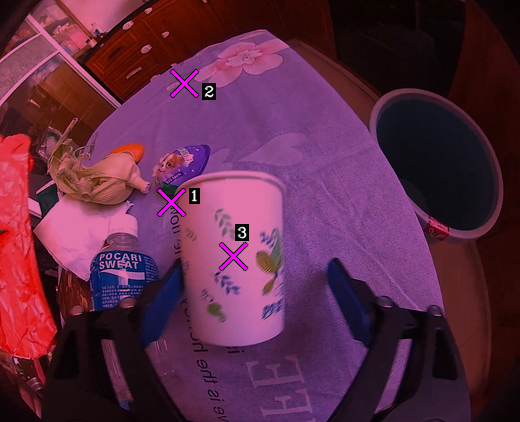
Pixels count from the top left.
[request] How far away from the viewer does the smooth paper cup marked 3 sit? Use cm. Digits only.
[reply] 8.8
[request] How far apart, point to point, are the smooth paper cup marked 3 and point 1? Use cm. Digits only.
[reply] 12.6
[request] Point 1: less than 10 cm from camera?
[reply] No
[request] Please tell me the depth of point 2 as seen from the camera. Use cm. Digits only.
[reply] 28.5
